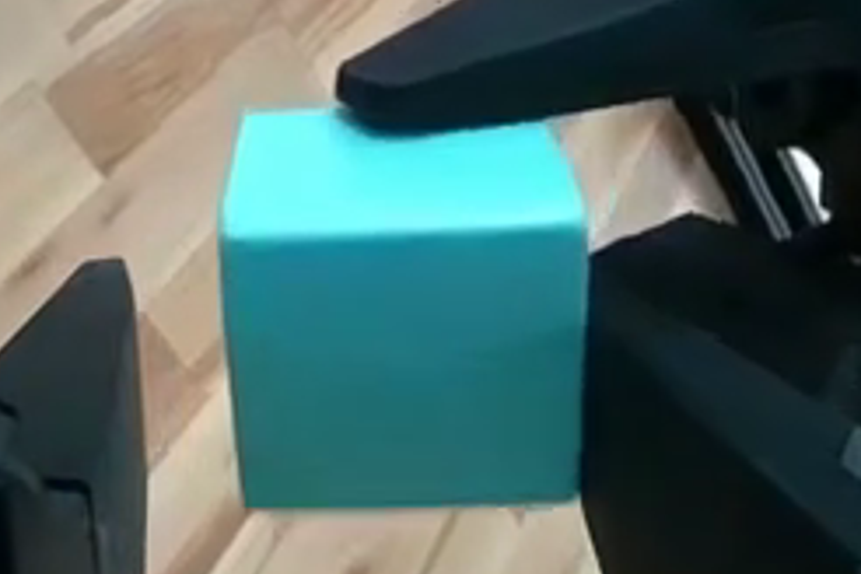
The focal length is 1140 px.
Question: Can you estimate how wide the light teal block located at (404, 239) actually is? [m]
Answer: 0.032 m.

Question: I'd like the distance from the camera to the light teal block located at (404, 239). [m]
Answer: 0.100 m.

